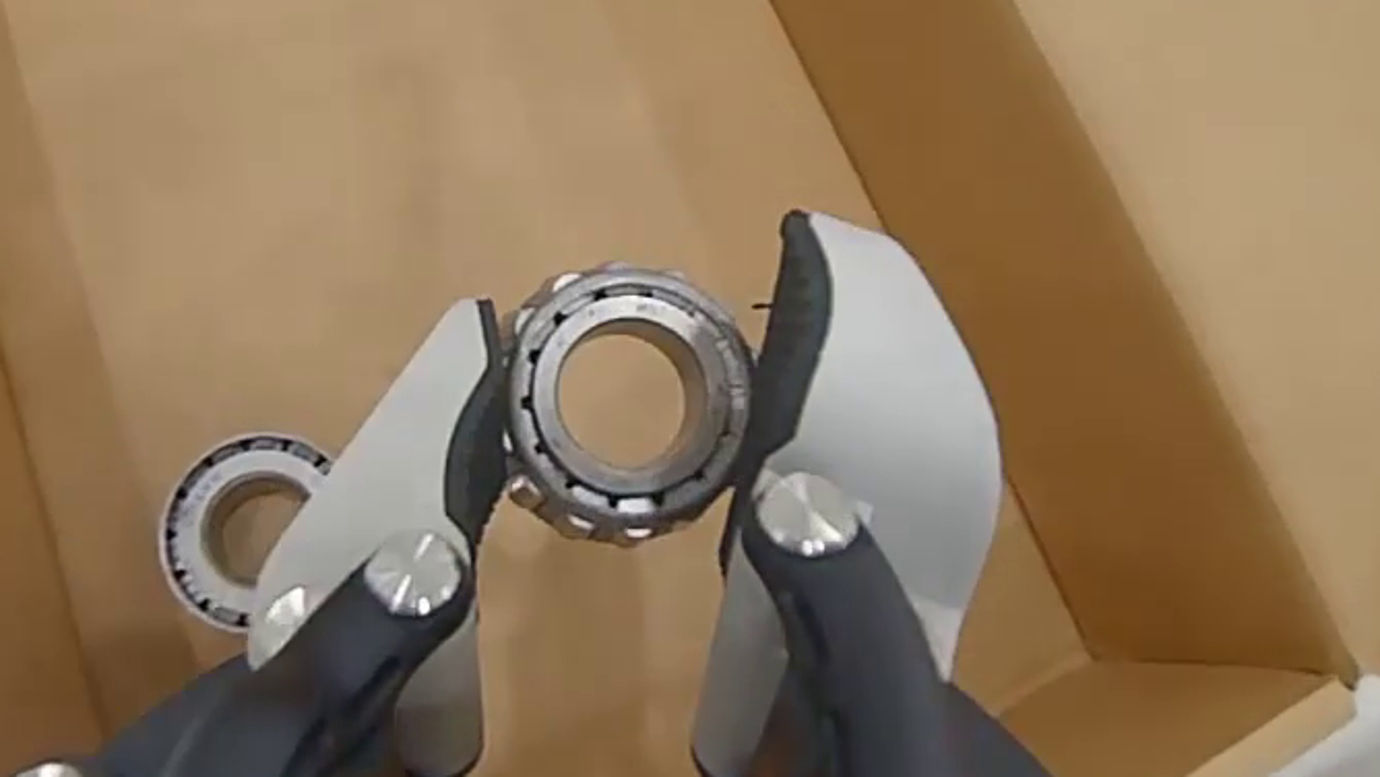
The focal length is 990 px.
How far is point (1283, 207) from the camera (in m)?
0.172
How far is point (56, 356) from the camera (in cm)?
20.6
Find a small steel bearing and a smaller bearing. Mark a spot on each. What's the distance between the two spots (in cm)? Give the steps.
Small steel bearing: pixel (598, 499), depth ≈ 11.9 cm
Smaller bearing: pixel (240, 468), depth ≈ 19.2 cm
Offset in the image plane ≈ 6.8 cm
Depth offset = 19.2 - 11.9 = 7.3 cm
Distance = √(offset in the image plane² + depth offset²) = √(6.8² + 7.3²) = 10.0 cm
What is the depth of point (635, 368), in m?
0.221
